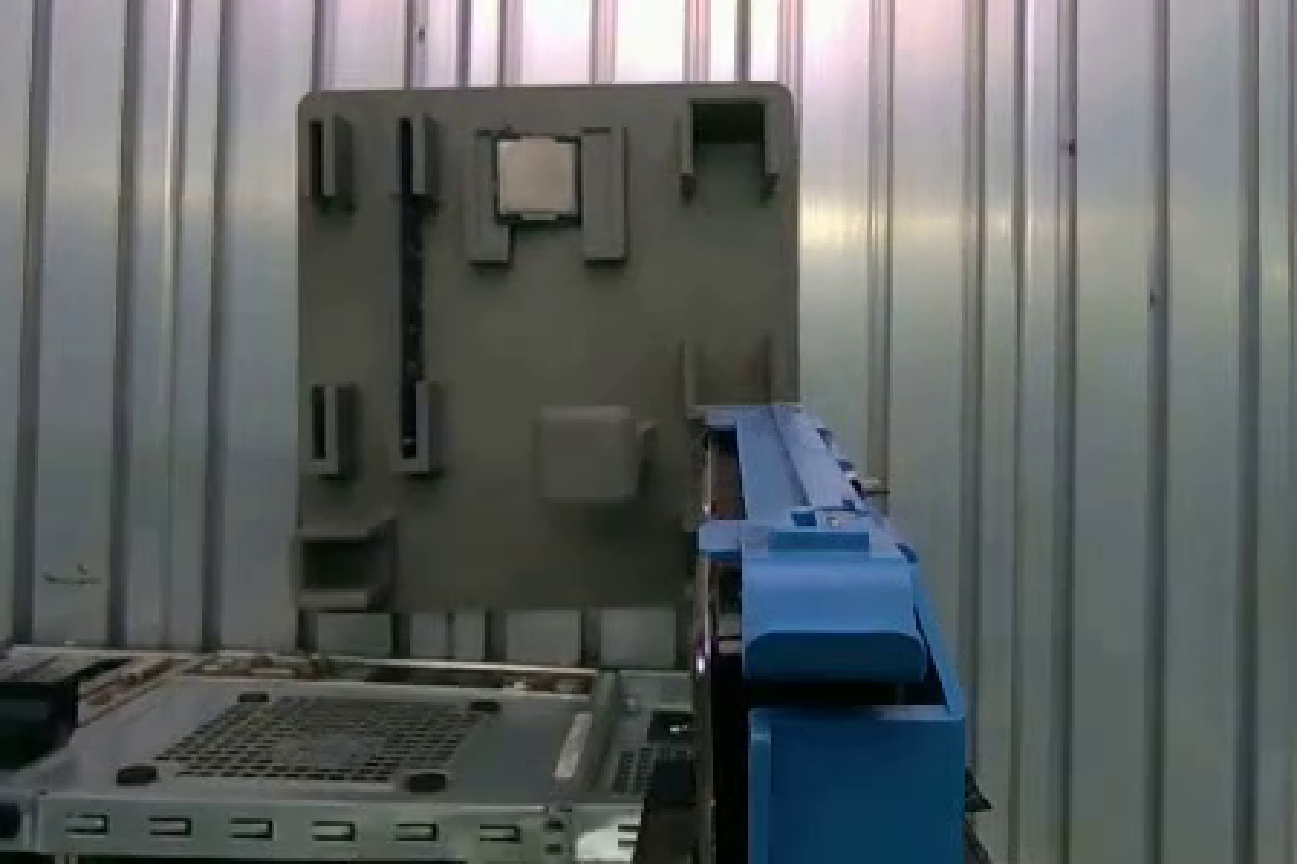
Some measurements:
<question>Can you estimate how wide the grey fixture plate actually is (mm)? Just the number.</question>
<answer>207</answer>
